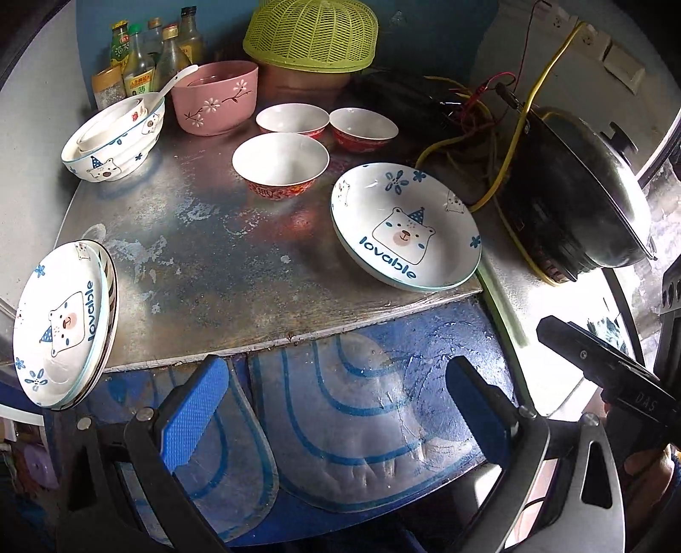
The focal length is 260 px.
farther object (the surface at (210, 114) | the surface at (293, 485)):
surface at (210, 114)
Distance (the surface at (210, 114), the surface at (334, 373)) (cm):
40
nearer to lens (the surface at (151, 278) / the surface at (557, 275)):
surface at (151, 278)
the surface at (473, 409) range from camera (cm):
8
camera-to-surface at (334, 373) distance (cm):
23
